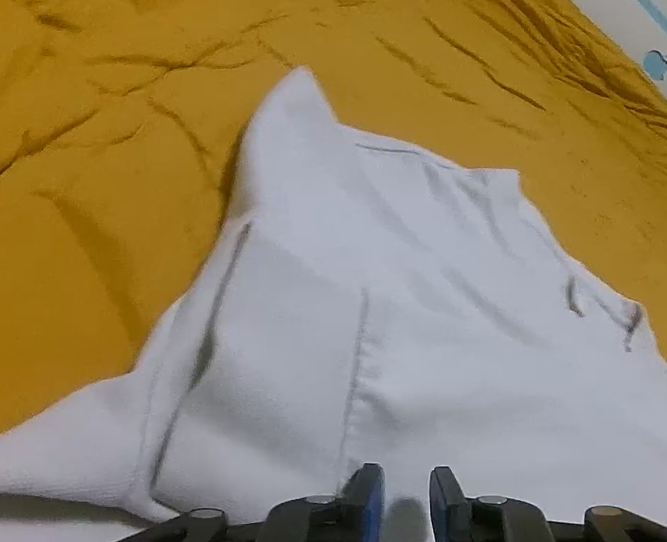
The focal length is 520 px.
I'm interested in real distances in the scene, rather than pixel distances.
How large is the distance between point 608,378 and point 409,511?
220 millimetres

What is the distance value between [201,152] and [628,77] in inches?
57.18

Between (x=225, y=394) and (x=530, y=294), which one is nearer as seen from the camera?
(x=225, y=394)

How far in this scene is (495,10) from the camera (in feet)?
3.777

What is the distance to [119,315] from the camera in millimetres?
149

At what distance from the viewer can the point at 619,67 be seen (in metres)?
1.243

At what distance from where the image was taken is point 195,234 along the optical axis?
18.7 centimetres

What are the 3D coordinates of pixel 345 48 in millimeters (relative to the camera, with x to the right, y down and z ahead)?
(5, -188, 413)

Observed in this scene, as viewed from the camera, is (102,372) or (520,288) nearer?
(102,372)

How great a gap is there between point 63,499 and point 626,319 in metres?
0.414

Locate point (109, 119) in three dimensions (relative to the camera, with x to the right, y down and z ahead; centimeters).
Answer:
(-9.4, -6.5, 19.9)

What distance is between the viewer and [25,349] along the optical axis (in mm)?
125

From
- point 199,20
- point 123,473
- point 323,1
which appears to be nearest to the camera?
point 123,473

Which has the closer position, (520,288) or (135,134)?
(135,134)

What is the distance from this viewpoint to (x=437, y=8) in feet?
2.905

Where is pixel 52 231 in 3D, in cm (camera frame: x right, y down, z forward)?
(-9.1, -1.6, 15.2)

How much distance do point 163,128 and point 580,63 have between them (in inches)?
53.21

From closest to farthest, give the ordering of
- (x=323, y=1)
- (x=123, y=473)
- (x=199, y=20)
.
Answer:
(x=123, y=473) < (x=199, y=20) < (x=323, y=1)

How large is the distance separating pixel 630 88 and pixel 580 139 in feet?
1.917

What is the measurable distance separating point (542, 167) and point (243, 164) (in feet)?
1.415

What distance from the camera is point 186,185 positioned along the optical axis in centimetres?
20.1

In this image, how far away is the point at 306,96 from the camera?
0.920 ft

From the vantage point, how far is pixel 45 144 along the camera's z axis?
17.3cm
